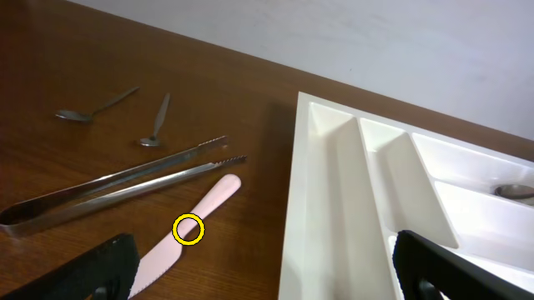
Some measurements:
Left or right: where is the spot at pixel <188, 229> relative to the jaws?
Left
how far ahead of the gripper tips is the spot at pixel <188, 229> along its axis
12.1 cm
